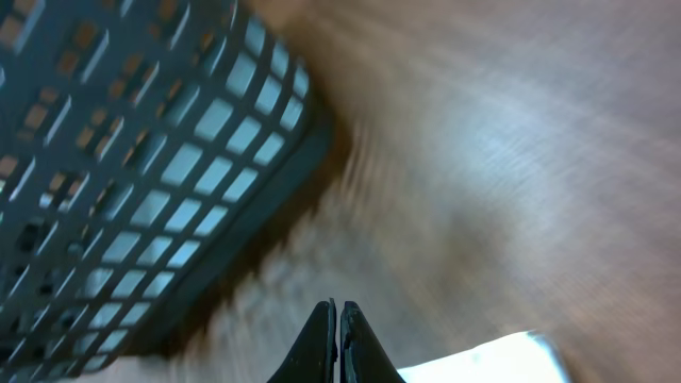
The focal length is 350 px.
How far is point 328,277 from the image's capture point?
0.777 ft

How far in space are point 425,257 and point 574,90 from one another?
120 mm

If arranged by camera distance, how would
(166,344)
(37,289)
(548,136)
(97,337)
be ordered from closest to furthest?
(548,136) → (37,289) → (97,337) → (166,344)

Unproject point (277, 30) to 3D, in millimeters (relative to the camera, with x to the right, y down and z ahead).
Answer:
(-70, -186, 399)

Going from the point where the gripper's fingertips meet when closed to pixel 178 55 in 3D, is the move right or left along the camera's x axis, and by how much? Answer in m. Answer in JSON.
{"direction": "left", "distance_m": 0.077}

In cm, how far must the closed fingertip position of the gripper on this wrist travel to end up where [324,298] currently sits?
14.4

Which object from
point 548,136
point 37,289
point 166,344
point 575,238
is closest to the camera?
point 575,238

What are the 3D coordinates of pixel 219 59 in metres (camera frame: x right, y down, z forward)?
(-0.062, -0.070, 0.182)

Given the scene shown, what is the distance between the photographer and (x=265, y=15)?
0.431m

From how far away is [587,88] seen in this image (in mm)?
177

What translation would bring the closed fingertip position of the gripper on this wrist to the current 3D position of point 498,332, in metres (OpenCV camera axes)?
(0.078, 0.034, 0.070)

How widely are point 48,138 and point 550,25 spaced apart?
27.3 cm

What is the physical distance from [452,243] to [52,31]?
208 millimetres

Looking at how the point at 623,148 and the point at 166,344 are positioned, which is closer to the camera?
the point at 623,148

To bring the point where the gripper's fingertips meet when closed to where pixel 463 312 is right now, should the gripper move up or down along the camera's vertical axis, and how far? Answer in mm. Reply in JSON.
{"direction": "down", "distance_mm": 28}

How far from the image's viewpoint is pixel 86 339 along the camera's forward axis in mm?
263

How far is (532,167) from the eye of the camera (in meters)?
0.181

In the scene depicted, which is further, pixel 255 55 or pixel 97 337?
pixel 97 337

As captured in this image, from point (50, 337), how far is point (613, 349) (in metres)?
0.332

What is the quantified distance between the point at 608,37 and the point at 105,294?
0.347 meters

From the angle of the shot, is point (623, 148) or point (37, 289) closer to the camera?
point (623, 148)

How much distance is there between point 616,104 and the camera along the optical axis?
16.7cm

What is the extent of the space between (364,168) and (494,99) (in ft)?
0.312

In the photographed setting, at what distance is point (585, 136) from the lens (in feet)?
0.559

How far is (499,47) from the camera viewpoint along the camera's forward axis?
0.217 metres

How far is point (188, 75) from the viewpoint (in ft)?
0.576

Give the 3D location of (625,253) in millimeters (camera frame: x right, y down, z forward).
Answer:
(123, 27, 146)
